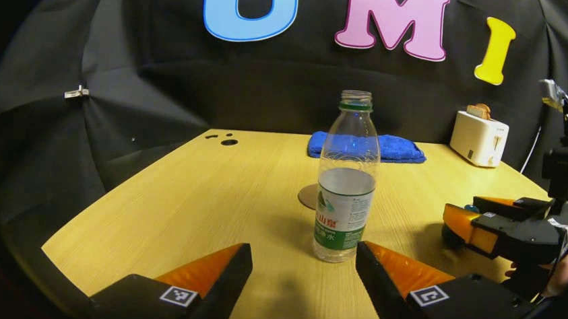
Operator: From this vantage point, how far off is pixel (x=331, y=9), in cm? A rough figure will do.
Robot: 42 cm
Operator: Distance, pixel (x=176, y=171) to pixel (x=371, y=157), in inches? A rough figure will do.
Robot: 17 in
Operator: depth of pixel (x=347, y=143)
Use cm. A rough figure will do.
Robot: 18 cm
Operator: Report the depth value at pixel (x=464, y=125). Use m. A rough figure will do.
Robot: 0.50 m
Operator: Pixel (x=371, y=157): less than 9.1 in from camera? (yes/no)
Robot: yes
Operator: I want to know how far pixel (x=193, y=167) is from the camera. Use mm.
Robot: 473 mm
